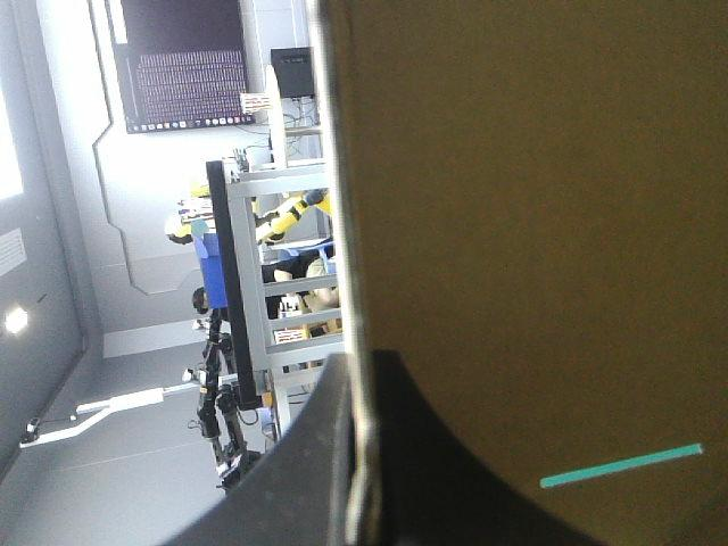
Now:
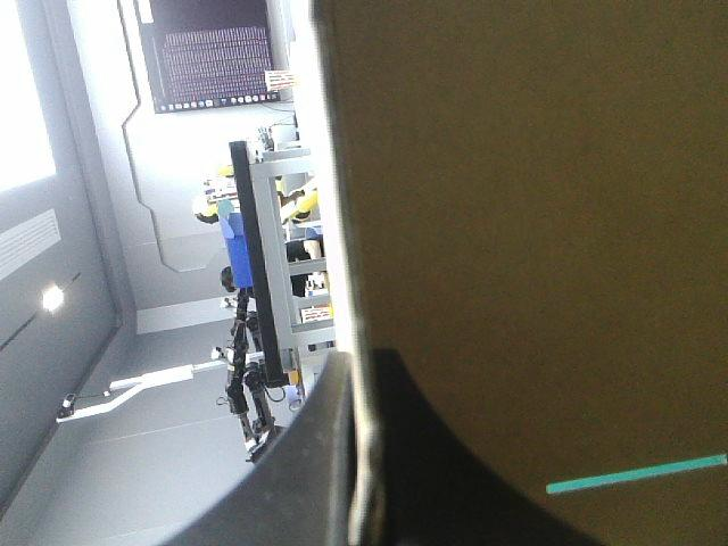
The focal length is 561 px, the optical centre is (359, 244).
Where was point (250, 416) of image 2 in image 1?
[222, 440]
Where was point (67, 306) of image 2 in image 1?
[32, 328]
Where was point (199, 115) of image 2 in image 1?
[172, 136]
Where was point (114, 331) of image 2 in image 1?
[80, 355]
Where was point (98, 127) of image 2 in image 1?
[68, 147]
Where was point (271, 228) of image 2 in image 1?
[246, 248]
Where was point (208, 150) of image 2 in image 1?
[181, 171]
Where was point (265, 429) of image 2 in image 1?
[237, 453]
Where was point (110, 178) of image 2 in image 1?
[80, 197]
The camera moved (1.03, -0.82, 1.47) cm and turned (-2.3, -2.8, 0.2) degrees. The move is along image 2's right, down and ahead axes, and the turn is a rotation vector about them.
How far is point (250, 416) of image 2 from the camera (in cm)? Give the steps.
Same point in image 1: (222, 440)
Lens distortion: small
With the camera's turn undone = (222, 440) rotated by (2.3, 2.8, -0.2) degrees = (253, 414)
Parallax in x = 253 - 250 = 3 px, too small to triangulate
Depth by eye ≈ 236.6 cm
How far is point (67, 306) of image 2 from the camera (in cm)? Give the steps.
Same point in image 1: (32, 328)
Lens distortion: small
With the camera's turn undone = (32, 328) rotated by (2.3, 2.8, -0.2) degrees = (70, 304)
Parallax in x = 70 - 67 = 3 px, too small to triangulate
Depth by eye ≈ 440.9 cm
